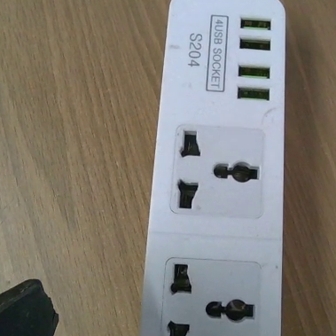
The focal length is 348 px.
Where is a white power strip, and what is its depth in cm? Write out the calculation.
Position in the image: (217, 195)
Edges: (152, 189), (282, 191)
Size in the image = √((282 - 152)² + (191 - 189)²) = 130 px
Actual size ≈ 4.8 cm
Depth = focal length × actual size / size in the image = 348 × 4.8 / 130 = 12.8 cm
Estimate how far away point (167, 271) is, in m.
0.122
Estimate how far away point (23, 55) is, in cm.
16.9
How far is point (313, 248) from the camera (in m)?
0.154
